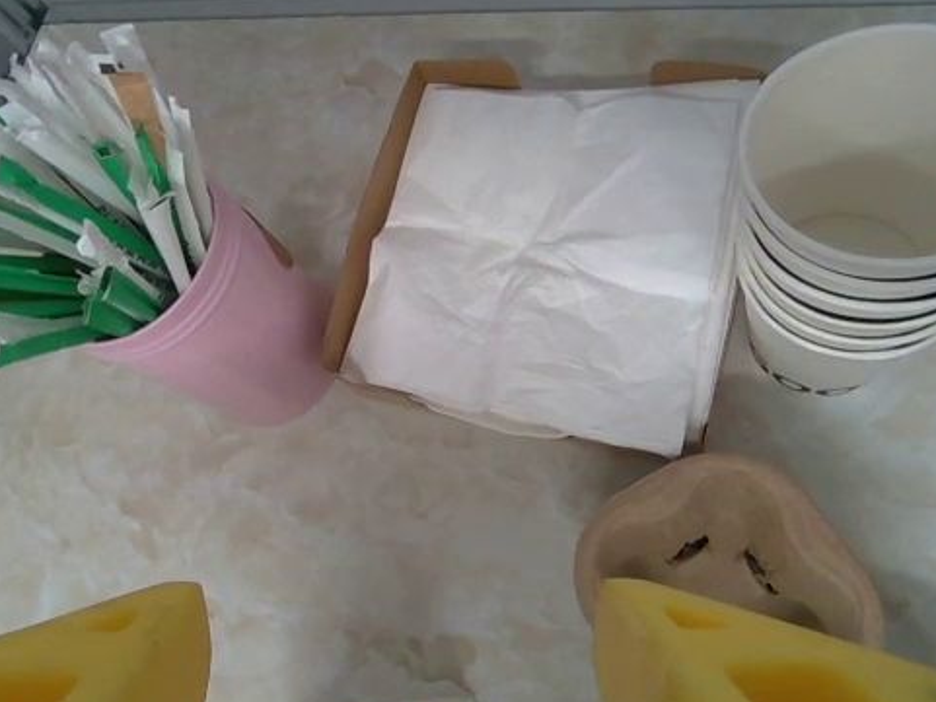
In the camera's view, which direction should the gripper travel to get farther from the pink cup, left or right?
Right.

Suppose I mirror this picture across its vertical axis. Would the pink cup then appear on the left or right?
Right.

